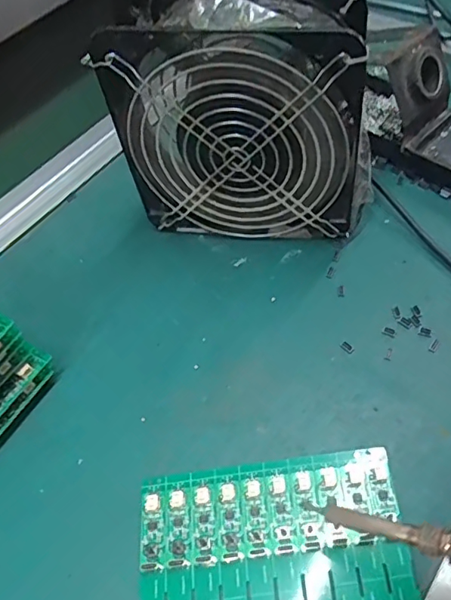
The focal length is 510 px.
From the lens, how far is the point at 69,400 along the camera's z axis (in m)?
0.329

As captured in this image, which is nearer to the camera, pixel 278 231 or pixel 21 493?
pixel 21 493

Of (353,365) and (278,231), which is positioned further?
(278,231)

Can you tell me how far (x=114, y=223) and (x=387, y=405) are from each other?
0.247 m

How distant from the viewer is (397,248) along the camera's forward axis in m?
0.369

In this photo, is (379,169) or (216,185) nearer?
(216,185)

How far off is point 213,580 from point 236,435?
0.080m

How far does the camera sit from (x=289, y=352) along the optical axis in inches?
12.96

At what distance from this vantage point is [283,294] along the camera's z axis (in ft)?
1.175

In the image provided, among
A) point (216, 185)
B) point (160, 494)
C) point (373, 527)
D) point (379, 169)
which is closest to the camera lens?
point (373, 527)

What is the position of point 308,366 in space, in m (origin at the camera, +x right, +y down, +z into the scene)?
(0.053, 0.043, 0.322)

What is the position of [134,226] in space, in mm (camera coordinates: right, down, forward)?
(-68, -55, 409)

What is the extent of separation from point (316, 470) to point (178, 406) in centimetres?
9.5

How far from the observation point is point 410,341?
1.064 ft

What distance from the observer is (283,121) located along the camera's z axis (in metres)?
0.309

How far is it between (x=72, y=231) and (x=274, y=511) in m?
0.263

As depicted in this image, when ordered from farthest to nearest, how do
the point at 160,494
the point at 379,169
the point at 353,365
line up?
the point at 379,169 > the point at 353,365 > the point at 160,494

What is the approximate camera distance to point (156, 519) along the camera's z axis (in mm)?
278

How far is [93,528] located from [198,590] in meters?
0.072

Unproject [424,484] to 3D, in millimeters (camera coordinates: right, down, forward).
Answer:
(110, 102, 268)

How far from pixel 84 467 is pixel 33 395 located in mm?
57

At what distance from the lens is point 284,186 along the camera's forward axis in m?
0.344

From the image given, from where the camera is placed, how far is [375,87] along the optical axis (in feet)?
1.507
